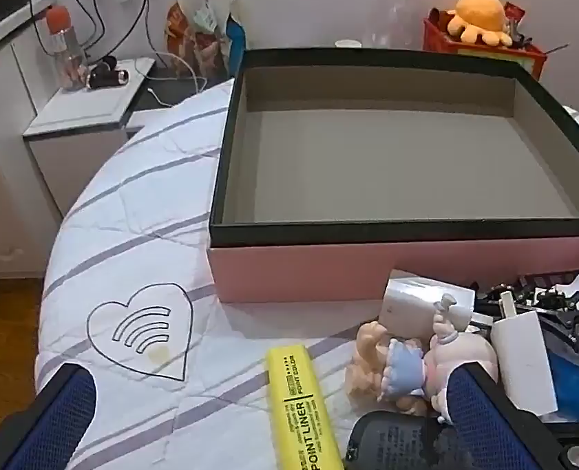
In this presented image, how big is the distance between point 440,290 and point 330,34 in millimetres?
1172

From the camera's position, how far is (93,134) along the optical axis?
978mm

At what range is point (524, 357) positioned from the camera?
0.168 metres

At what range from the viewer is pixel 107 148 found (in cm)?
101.7

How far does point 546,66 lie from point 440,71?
48.15 inches

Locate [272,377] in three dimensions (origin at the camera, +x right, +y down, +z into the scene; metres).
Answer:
(-0.008, 0.070, 0.201)

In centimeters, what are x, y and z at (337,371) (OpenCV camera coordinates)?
(2.5, 7.1, 21.2)

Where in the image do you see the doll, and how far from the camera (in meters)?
(405, 362), 0.192 meters

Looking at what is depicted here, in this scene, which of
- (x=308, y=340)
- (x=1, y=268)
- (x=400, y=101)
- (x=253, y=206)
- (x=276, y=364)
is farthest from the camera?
(x=1, y=268)

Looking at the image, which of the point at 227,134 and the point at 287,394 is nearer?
the point at 287,394

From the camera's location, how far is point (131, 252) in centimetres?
27.0

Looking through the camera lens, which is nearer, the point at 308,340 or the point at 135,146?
the point at 308,340

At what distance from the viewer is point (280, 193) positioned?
30.8cm

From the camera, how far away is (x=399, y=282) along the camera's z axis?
213 mm

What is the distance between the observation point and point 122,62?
118.8 cm

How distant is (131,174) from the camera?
328 millimetres

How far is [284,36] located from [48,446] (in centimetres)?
129.5

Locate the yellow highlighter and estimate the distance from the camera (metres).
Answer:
[309, 448], 0.171 metres

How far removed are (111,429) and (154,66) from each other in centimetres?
124.6
